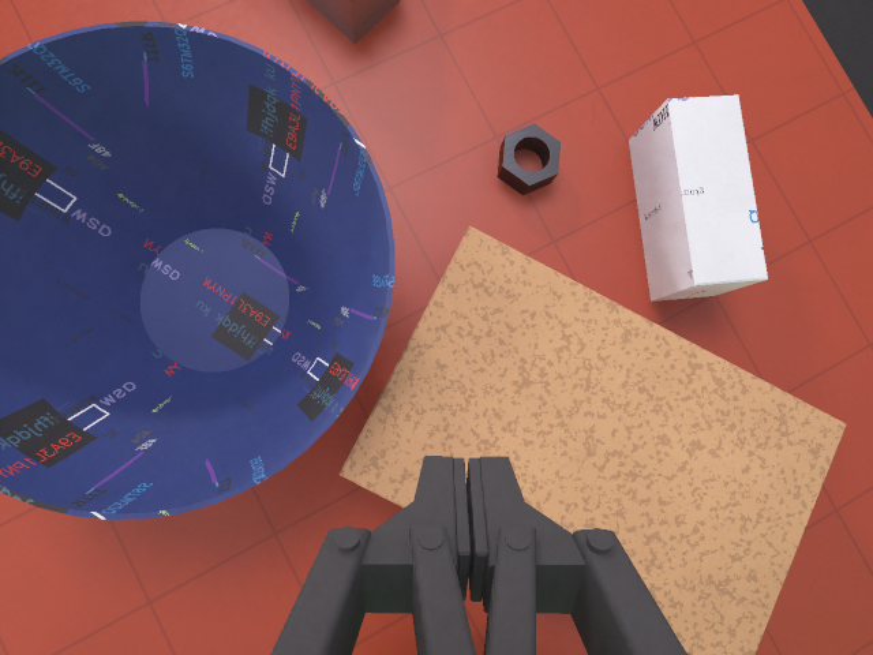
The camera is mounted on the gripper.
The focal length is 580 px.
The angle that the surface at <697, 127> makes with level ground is 0 deg.
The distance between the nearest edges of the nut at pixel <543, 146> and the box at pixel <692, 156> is 38 millimetres.
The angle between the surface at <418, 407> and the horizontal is 0 deg.
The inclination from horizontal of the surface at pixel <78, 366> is 56 deg.
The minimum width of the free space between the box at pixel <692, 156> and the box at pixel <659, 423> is 21 millimetres.
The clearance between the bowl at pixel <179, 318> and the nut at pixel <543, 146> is 81 millimetres.
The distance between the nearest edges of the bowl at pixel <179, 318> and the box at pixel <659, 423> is 20 millimetres.
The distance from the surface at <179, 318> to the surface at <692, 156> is 227 millimetres.
